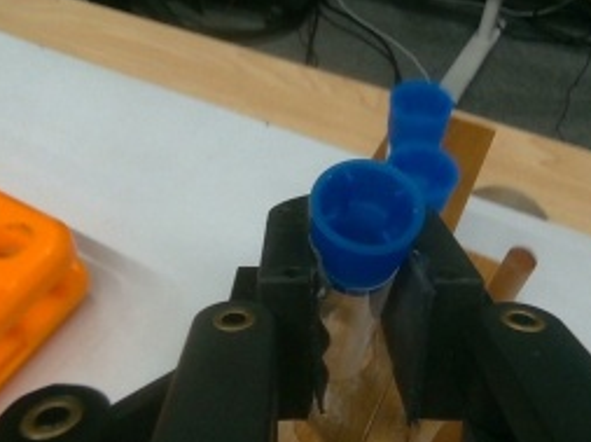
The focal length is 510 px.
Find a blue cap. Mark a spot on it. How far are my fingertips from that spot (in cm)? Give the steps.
Where the fingertips would meet: at (338, 244), depth ~ 11.2 cm
Blue cap: at (365, 197), depth ~ 8.7 cm
Ahead = object depth - fingertip depth = 8.7 - 11.2 = -2.5 cm
Right of the fingertips ~ 0.3 cm
Down from the fingertips ~ -0.9 cm
Straight-line distance = sqrt(ahead**2 + right**2 + down**2) = sqrt((-2.5)**2 + 0.3**2 + (-0.9)**2) = 2.7 cm
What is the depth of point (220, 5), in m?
1.498
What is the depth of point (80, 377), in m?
0.211
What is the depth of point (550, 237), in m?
0.262
